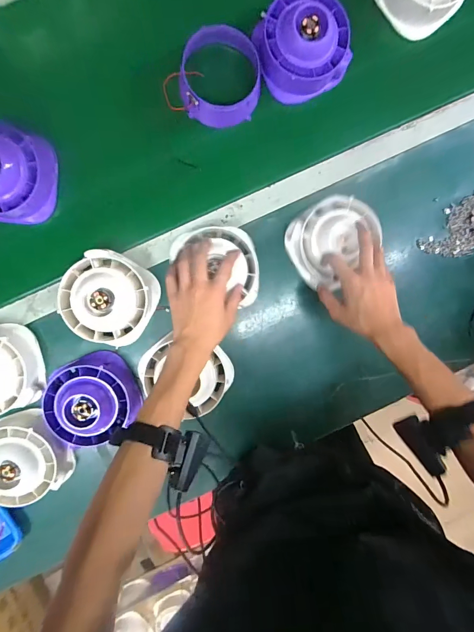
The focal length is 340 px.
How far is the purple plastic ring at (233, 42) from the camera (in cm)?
51.4
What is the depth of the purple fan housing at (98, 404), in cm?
54.0
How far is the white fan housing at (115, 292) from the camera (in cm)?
52.5
